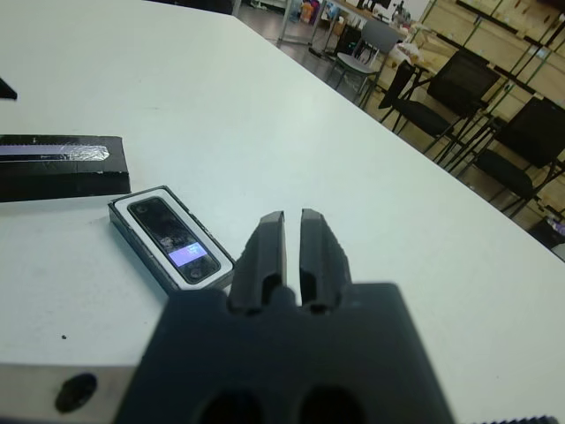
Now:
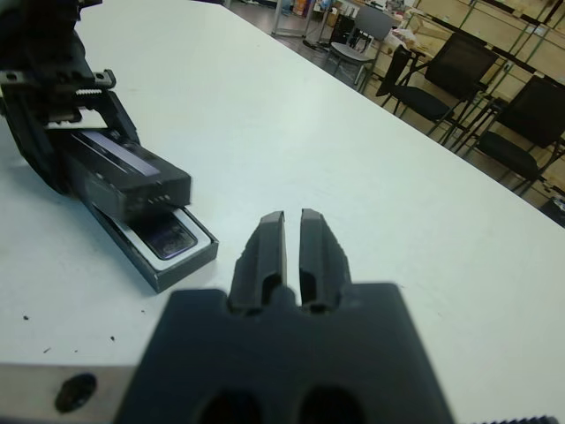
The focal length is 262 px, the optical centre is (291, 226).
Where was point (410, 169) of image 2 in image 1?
[413, 192]
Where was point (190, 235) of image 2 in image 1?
[214, 260]
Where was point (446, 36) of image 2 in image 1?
[450, 53]
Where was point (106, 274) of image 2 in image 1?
[135, 294]
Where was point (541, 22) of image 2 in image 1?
[543, 45]
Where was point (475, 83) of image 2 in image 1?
[476, 101]
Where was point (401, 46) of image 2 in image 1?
[405, 61]
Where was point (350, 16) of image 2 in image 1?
[357, 27]
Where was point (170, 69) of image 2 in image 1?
[188, 84]
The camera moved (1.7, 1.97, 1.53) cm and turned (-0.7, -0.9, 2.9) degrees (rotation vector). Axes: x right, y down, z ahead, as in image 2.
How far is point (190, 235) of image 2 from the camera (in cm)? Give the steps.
In image 1: (214, 260)
Lens distortion: small
Without the rotation = (214, 260) rotated by (0.7, 0.9, -2.9) degrees = (220, 260)
Shift in x = 220 - 190 = 30 px
Pixels from centre = 220 - 291 = -71 px
Depth = (focal length * move right - pixels from centre * move ahead) / shift = (262 * 1.7 - (-71) * 1.53) / 30 = (445.4 - (-108.63)) / 30 = 554.03 / 30 = 18.5 cm
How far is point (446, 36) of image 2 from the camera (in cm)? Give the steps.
In image 1: (450, 53)
Lens distortion: small
Without the rotation = (450, 53) rotated by (0.7, 0.9, -2.9) degrees = (448, 39)
Shift in y = 39 - 36 = 3 px, too small to triangulate
Depth ≈ 226.6 cm
